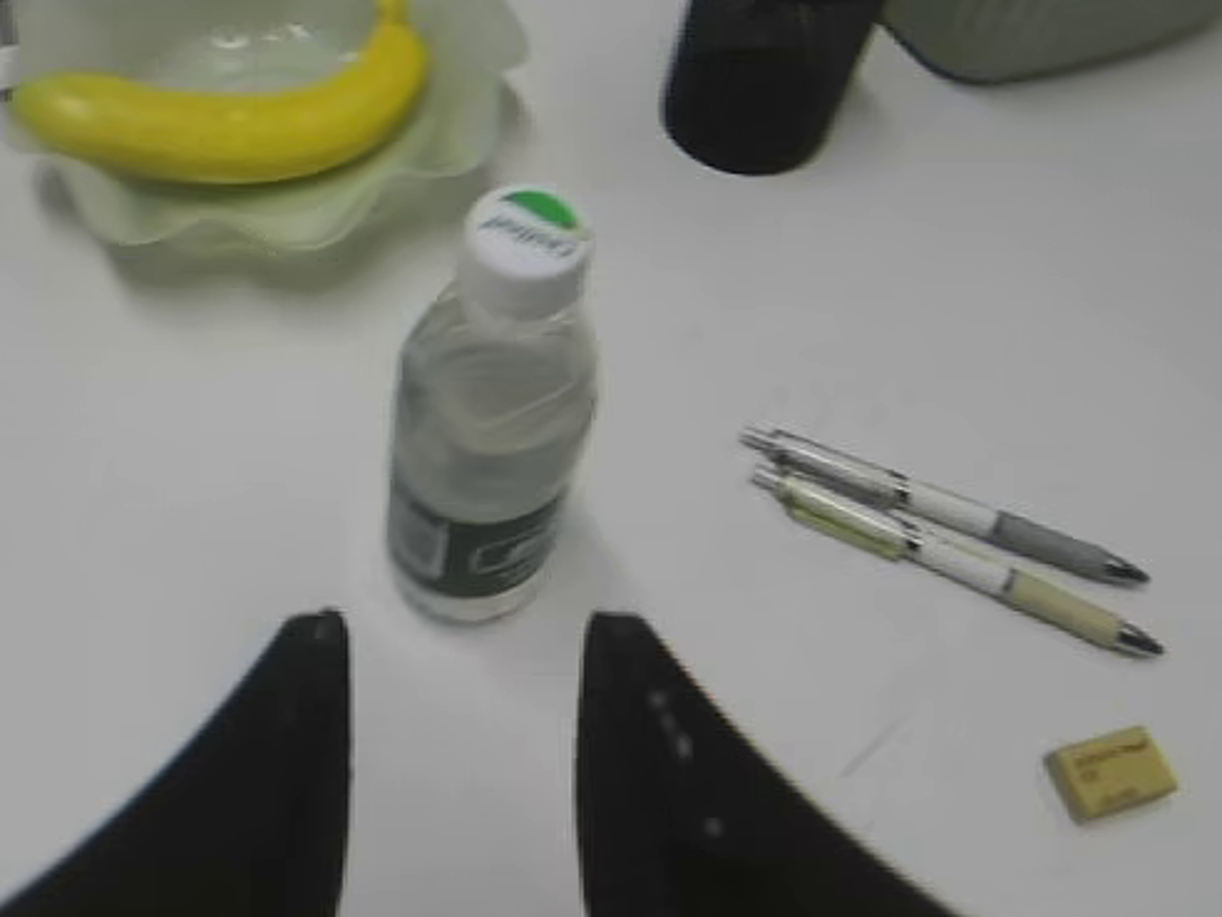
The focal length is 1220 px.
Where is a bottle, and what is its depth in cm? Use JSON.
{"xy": [495, 406], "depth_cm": 32.3}
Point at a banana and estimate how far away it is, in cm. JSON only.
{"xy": [130, 127], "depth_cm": 48.6}
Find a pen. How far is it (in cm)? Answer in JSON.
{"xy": [810, 500], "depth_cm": 44.1}
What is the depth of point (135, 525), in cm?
43.4
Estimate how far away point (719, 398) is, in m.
0.474
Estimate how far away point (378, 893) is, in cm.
36.6
